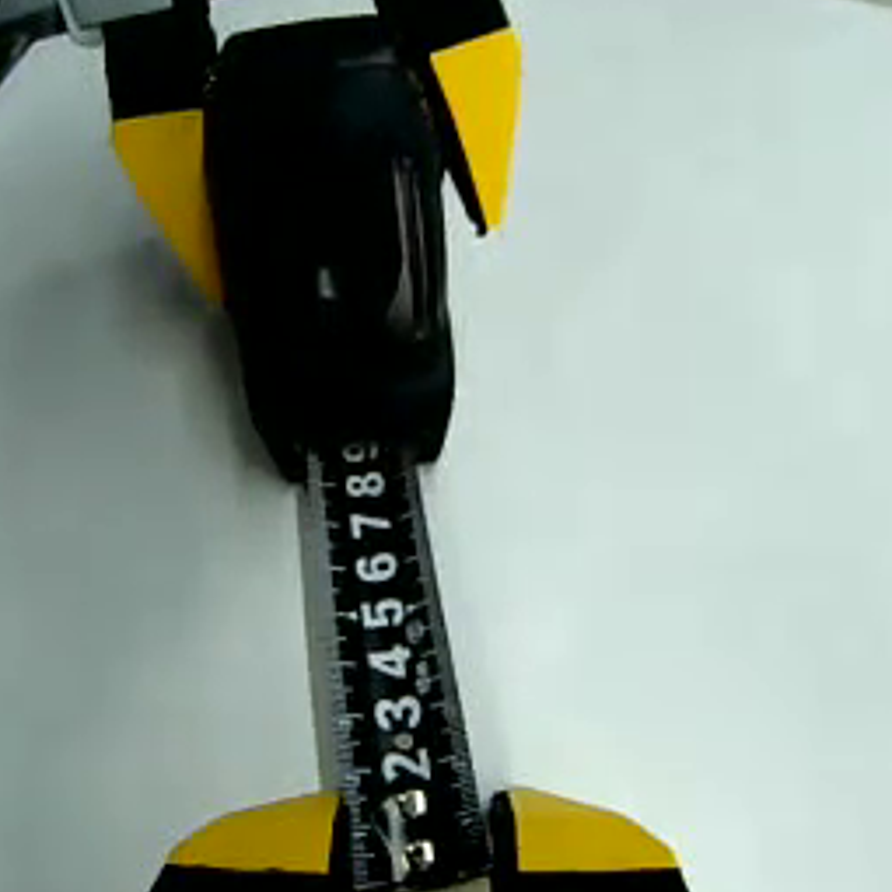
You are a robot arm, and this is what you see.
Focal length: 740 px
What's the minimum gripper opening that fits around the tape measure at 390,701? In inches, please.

1.0 inches

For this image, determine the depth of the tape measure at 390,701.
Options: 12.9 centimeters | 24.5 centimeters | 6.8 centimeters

12.9 centimeters

